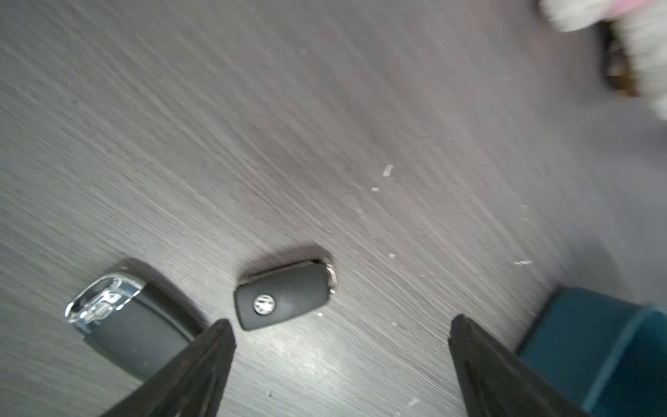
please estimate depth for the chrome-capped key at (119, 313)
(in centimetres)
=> 13.2cm.
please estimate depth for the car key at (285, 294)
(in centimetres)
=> 15.5cm.
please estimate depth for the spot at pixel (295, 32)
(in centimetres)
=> 15.9cm.
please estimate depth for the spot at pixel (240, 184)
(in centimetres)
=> 15.7cm.
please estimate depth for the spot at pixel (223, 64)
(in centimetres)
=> 14.8cm.
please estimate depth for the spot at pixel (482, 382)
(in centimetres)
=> 7.7cm.
